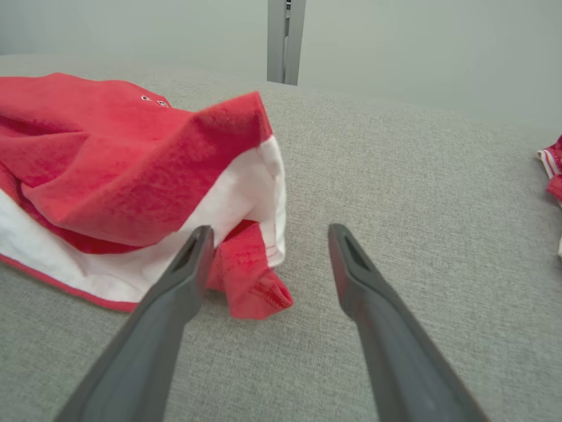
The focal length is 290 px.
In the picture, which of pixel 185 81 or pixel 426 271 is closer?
pixel 426 271

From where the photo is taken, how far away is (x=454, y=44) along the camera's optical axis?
557 millimetres

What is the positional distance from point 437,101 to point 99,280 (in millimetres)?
699

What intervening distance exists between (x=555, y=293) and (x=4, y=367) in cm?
31.8

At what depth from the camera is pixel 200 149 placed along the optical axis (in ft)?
0.335

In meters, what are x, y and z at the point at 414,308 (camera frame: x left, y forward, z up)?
(-0.075, 0.169, -0.055)

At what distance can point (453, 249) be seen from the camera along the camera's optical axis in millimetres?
199

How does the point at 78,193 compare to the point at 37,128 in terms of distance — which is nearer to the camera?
the point at 78,193

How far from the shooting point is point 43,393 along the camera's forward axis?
13.0 cm

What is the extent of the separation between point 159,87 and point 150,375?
1.208ft

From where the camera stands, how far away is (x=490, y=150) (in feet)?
0.973

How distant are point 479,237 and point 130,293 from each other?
0.228 m

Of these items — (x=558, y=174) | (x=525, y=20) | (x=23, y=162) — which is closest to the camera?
(x=23, y=162)

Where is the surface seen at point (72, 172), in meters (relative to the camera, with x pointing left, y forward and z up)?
(0.102, 0.133, 0.019)

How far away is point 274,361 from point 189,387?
0.141 feet

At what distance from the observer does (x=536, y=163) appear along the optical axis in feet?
0.942

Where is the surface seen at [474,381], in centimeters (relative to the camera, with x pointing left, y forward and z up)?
(-9.5, 14.6, -8.4)

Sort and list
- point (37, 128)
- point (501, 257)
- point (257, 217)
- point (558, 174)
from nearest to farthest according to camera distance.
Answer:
point (257, 217)
point (37, 128)
point (501, 257)
point (558, 174)

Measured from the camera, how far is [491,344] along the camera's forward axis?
0.520 feet

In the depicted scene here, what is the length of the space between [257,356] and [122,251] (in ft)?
0.327

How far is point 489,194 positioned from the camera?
244mm

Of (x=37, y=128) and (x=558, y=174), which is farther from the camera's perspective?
(x=558, y=174)

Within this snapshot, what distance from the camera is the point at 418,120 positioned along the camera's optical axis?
0.339 m
